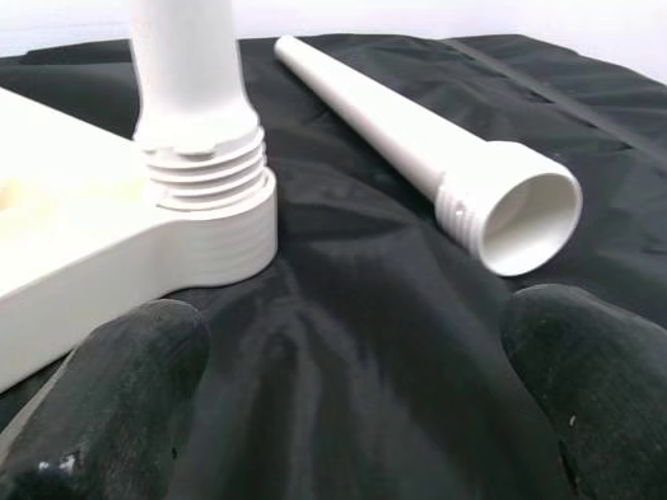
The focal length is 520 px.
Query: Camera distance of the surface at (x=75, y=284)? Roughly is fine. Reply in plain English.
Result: Roughly 168 millimeters.
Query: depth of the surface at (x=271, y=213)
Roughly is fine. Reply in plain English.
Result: I'd estimate 210 millimeters.
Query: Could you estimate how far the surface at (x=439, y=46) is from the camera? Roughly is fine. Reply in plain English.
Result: Roughly 515 millimeters.
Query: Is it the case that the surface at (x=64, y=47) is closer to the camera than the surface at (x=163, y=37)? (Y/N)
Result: N.
